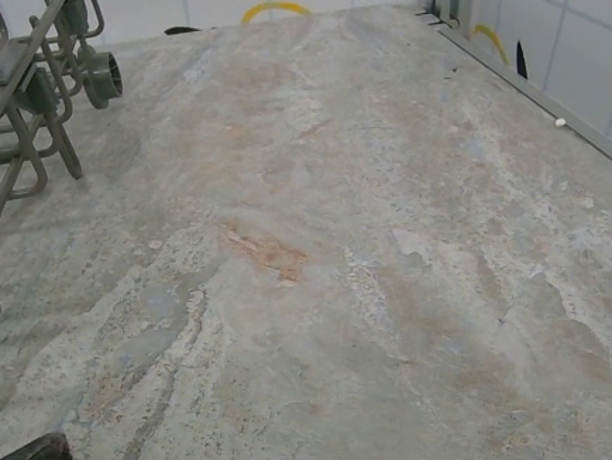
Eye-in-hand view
The depth at the spot at pixel [176, 414] is seven inches.
Measured in 3D, the distance from the spot at pixel [86, 113] to the spot at pixel [519, 267] is eleven inches.
Of the spot at pixel [86, 113] and the spot at pixel [521, 285], nearest the camera position is the spot at pixel [521, 285].
The spot at pixel [344, 295] appears at a camera distance of eight inches.
The range from the camera to the spot at pixel [519, 267] is nine inches.
The range from the camera to the spot at pixel [57, 178] is twelve inches.
The spot at pixel [312, 292] and the spot at pixel [521, 285] are three inches apart.
